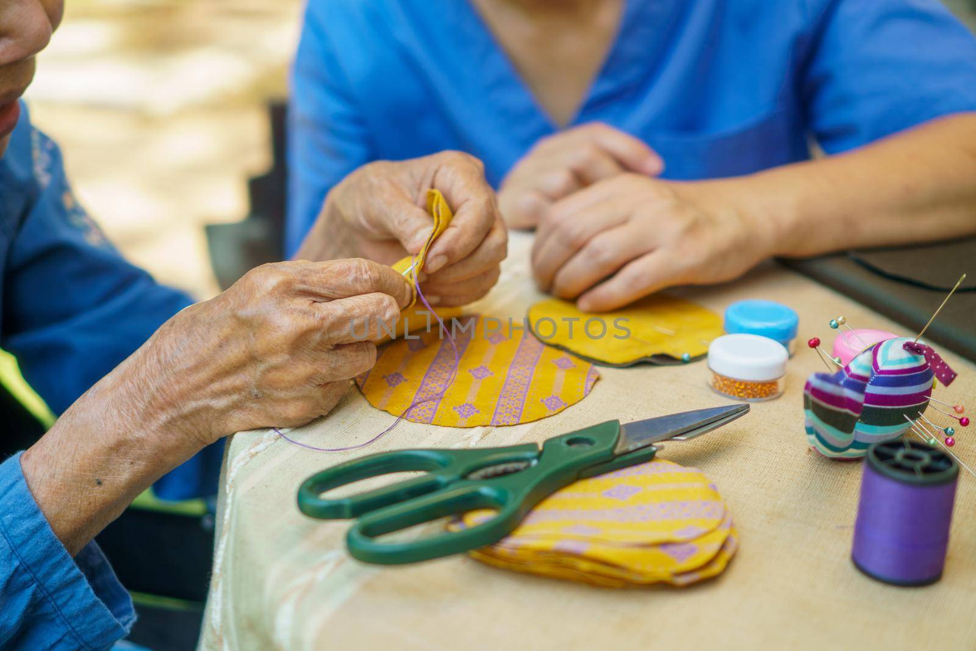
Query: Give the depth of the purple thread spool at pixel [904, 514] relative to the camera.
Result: 42.6 centimeters
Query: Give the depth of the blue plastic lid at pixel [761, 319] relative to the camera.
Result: 59.9 centimeters
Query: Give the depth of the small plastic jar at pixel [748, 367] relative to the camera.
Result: 54.9 centimeters
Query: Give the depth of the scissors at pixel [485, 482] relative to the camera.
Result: 45.7 centimeters
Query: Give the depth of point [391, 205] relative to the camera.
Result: 62.7 centimeters
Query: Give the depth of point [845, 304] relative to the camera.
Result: 65.7 centimeters
